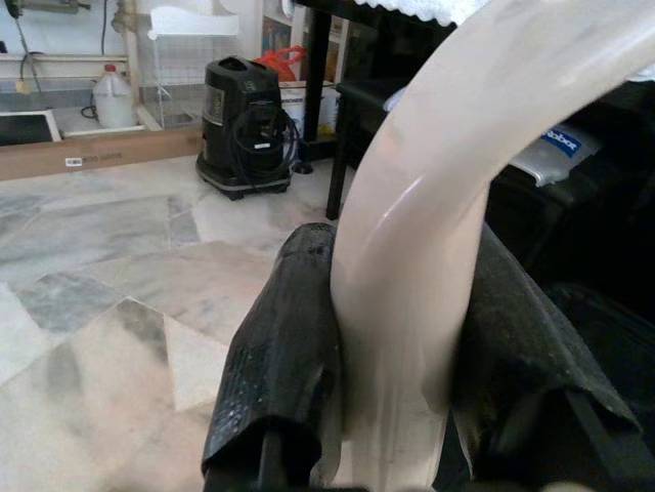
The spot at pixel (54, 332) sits 88.3 centimeters from the camera.
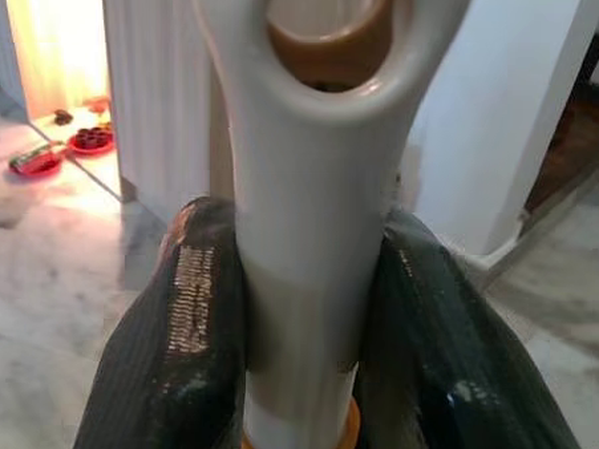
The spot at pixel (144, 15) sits 104.7 centimeters from the camera.
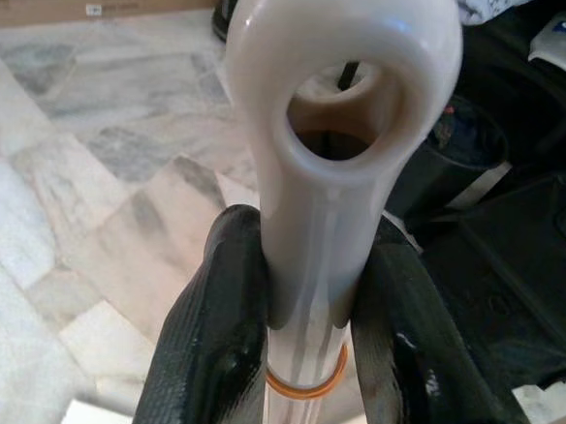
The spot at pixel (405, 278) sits 7.0 centimeters from the camera.
